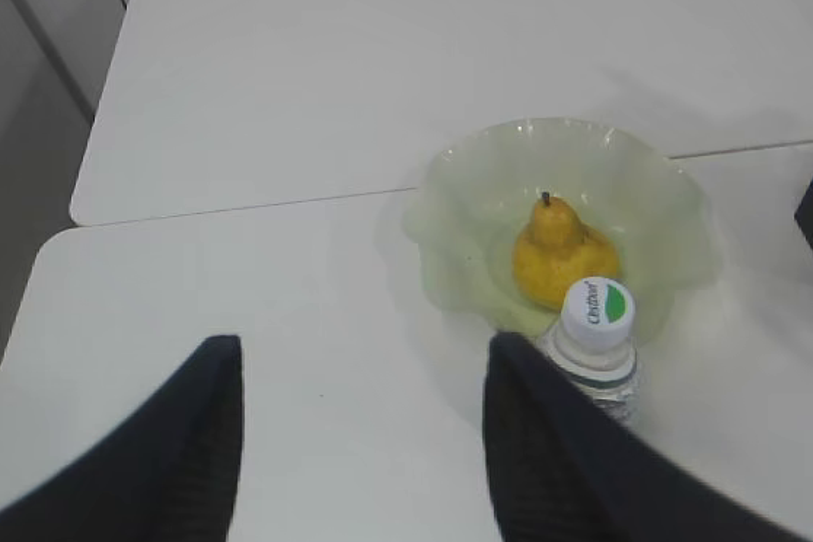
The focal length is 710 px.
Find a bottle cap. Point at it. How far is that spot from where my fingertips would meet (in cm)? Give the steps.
Where the fingertips would meet: pixel (362, 385), depth ≈ 12.0 cm
Bottle cap: pixel (599, 308), depth ≈ 33.9 cm
Forward = object depth - fingertip depth = 33.9 - 12.0 = 21.9 cm
Right of the fingertips ≈ 11.5 cm
Down from the fingertips ≈ 2.1 cm
Straight-line distance = √(forward² + right² + down²) = √(21.9² + 11.5² + 2.1²) = 24.8 cm
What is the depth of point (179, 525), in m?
0.084
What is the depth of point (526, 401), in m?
0.094
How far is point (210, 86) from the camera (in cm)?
78.1
